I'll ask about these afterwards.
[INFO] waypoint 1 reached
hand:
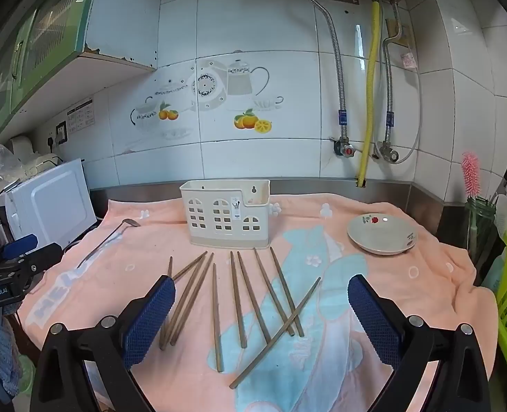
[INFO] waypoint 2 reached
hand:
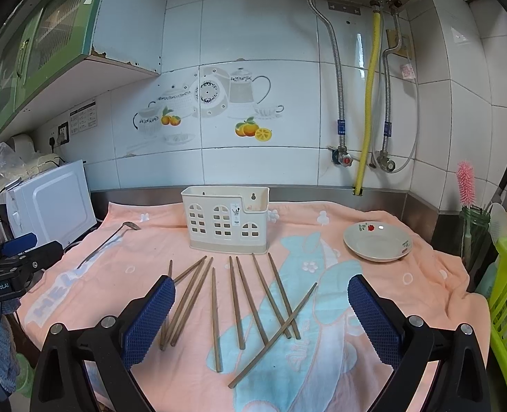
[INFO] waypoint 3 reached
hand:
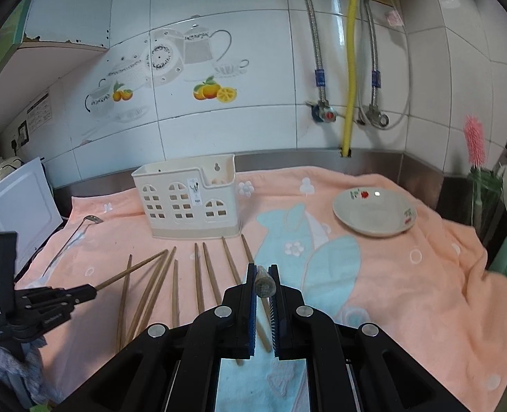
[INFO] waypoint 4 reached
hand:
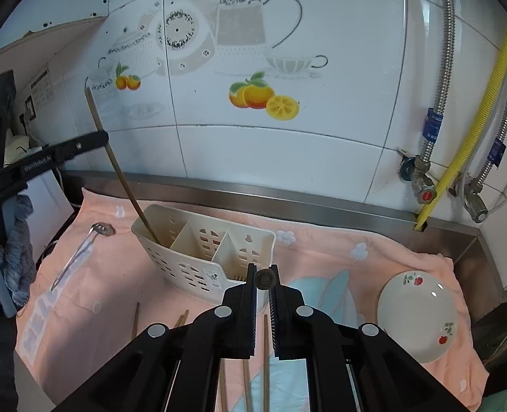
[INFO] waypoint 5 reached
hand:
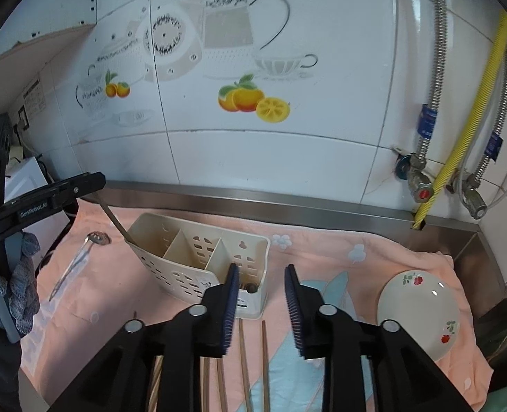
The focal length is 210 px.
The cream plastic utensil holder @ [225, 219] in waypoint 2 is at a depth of 46 centimeters.
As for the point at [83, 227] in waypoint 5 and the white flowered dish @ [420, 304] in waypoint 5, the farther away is the point at [83, 227] in waypoint 5.
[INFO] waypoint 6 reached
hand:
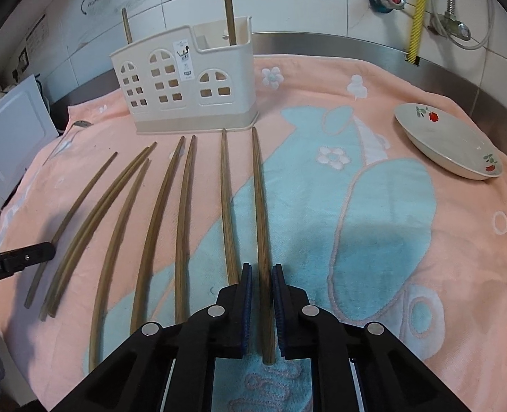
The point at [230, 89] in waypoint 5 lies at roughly 26 centimeters from the camera.
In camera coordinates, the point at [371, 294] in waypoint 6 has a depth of 11 centimeters.
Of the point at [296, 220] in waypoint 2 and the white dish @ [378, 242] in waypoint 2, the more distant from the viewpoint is the point at [296, 220] in waypoint 2.
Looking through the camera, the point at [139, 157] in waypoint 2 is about 61 centimeters away.
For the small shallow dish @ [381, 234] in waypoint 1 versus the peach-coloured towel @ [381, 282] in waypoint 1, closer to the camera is the peach-coloured towel.
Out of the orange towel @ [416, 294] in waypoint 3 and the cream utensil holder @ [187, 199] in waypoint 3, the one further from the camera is the cream utensil holder.
